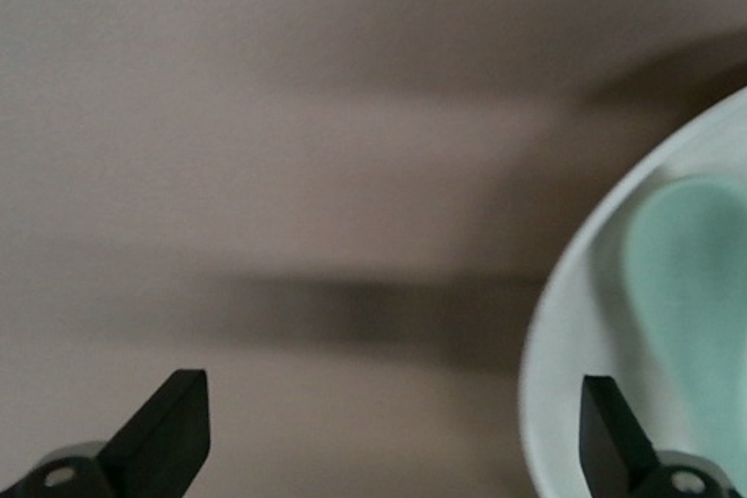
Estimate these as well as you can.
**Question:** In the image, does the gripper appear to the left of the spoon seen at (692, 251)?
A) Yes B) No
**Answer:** A

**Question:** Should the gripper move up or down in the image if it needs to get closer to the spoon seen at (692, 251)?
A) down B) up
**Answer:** B

